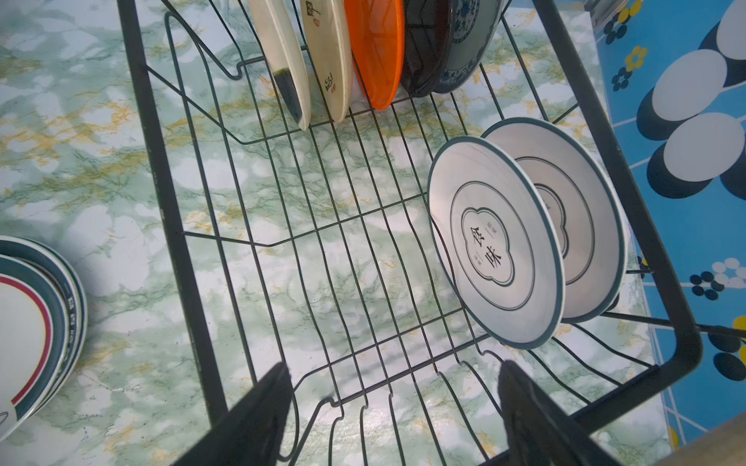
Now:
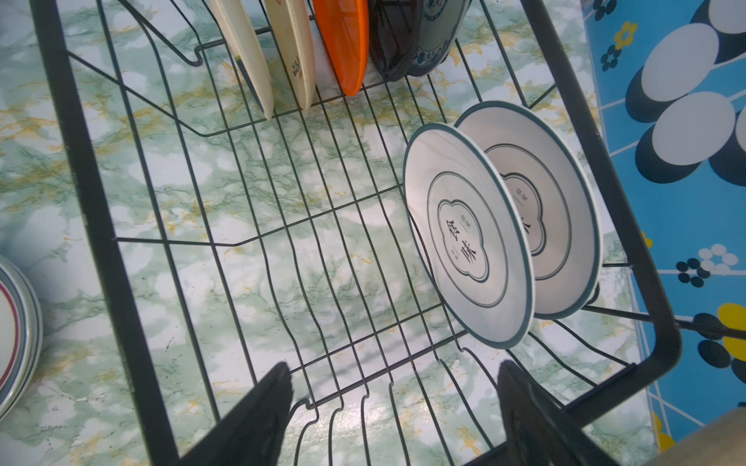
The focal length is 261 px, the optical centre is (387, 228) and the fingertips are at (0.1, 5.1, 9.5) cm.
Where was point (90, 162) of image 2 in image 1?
[163, 158]
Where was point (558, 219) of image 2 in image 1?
[582, 227]
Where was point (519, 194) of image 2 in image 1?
[544, 202]
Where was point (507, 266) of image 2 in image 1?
[534, 270]
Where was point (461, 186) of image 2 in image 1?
[488, 194]
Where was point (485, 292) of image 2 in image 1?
[509, 296]
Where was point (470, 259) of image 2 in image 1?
[494, 264]
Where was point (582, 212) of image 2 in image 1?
[606, 219]
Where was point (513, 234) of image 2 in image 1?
[544, 237]
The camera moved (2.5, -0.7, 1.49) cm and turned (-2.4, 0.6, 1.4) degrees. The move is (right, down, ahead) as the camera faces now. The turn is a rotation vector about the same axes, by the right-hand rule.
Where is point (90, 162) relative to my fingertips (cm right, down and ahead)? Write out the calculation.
Same point in image 1: (163, 158)
Lens distortion: small
With the camera's turn undone = (163, 158) rotated by (2.4, -0.6, -1.4) degrees = (154, 151)
Parallax in x = 154 − 90 = 64 px
Pixels from centre = 154 − 387 = -233 px
Depth = (focal length × move right − pixels from centre × move ahead) ÷ parallax = (261 × 2.5 − (-233) × 1.49) ÷ 64 = (652.5 − (-347.17)) ÷ 64 = 999.67 ÷ 64 = 15.6 cm
Right of the camera ≈ -17.8 cm
Down from the camera ≈ -3.7 cm
From the fingertips = (right, down, depth) − fingertips = (-17.8, -3.7, 15.6) − (0.1, 5.1, 9.5) = (-17.9, -8.8, 6.1) cm
Between the fingers? no
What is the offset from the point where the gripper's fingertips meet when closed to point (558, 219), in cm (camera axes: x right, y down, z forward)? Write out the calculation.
Same point in image 1: (582, 227)
Lens distortion: small
With the camera's turn undone = (582, 227) rotated by (2.4, -0.6, -1.4) degrees = (578, 211)
Parallax in x = 578 − 558 = 20 px
Pixels from centre = 578 − 387 = 191 px
Depth = (focal length × move right − pixels from centre × move ahead) ÷ parallax = (261 × 2.5 − 191 × 1.49) ÷ 20 = (652.5 − 284.59) ÷ 20 = 367.91 ÷ 20 = 18.4 cm
Right of the camera = (x − centre x) × depth ÷ focal length = (558 − 387) × 18.4 ÷ 261 = 12.1 cm
Down from the camera = (y − centre y) × depth ÷ focal length = (219 − 228) × 18.4 ÷ 261 = -0.6 cm
From the fingertips = (right, down, depth) − fingertips = (12.1, -0.6, 18.4) − (0.1, 5.1, 9.5) = (12.0, -5.7, 8.9) cm
Between the fingers? no
